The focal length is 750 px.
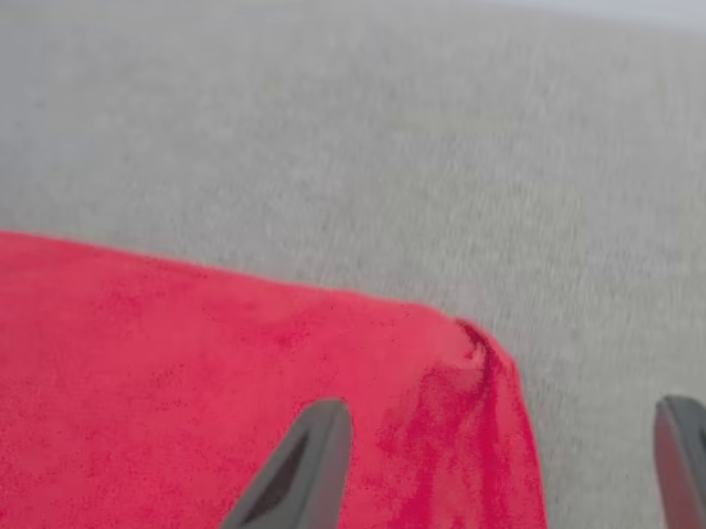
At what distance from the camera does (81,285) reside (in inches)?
11.00

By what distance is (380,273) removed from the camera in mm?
272

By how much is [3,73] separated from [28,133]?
50 millimetres

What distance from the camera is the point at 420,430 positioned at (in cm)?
22.4

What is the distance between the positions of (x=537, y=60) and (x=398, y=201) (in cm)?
11.4

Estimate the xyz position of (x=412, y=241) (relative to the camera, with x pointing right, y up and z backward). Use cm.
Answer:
(2.3, 0.8, -28.0)

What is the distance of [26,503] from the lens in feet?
0.775

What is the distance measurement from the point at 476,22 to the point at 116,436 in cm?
25.5

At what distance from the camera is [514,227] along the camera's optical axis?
28.1cm

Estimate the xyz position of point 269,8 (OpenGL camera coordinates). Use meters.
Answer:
(-0.041, 0.129, -0.395)

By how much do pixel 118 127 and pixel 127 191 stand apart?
0.133ft

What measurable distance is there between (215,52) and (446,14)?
11.4 centimetres

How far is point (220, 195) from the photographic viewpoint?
304 mm

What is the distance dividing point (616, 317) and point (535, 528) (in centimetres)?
8.4

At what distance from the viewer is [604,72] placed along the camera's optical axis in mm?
340

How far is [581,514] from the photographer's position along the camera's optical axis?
213mm

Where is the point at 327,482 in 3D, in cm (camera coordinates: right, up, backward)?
(-0.3, -2.6, -9.2)

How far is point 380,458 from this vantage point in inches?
8.73

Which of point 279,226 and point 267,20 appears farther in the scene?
point 267,20

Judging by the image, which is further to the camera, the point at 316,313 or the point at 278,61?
the point at 278,61

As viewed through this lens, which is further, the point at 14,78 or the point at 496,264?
the point at 14,78
